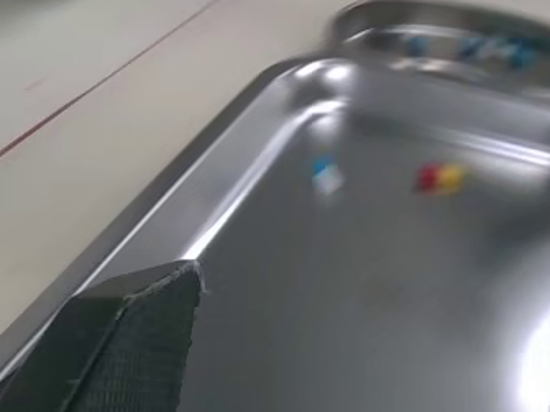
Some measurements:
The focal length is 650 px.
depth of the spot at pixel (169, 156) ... 33.6 centimetres
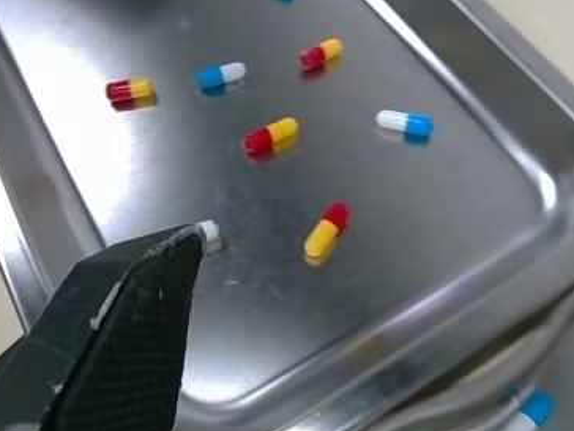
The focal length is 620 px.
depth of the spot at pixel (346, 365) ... 19.6 centimetres
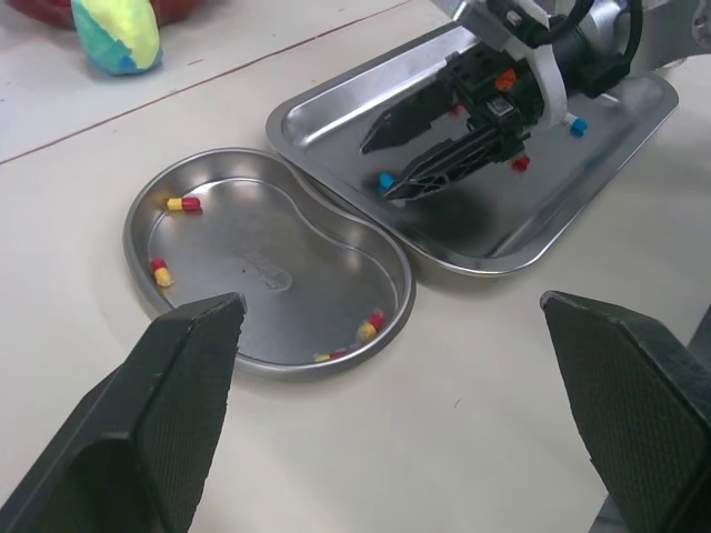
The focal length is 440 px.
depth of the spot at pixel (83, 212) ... 26.9 centimetres
